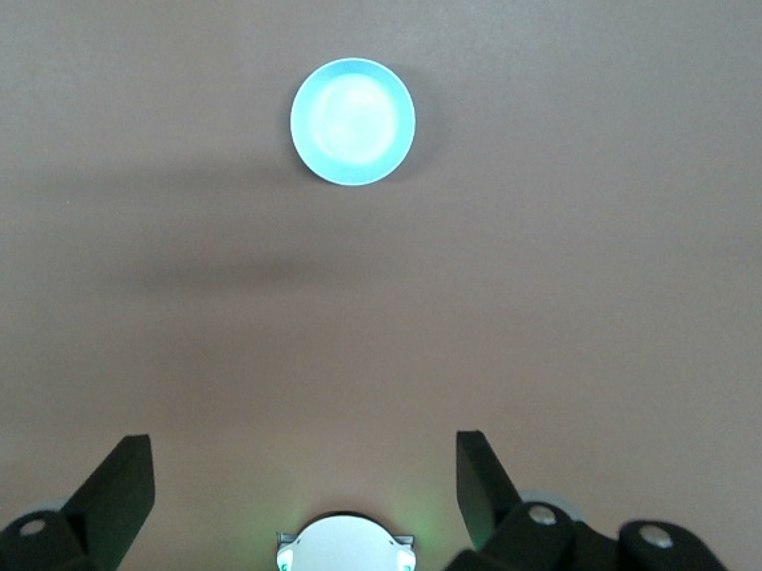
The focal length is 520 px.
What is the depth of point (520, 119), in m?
0.52
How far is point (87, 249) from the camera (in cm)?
59.0
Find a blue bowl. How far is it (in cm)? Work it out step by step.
Location: (352, 111)
Endpoints: (353, 59), (353, 185)
Size in pixels = 185 - 59 = 126 px
Real size ~ 12.2 cm
Distance = focal length * real size / size in pixels = 520 * 12.2 / 126 = 50.3 cm
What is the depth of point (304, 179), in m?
0.55
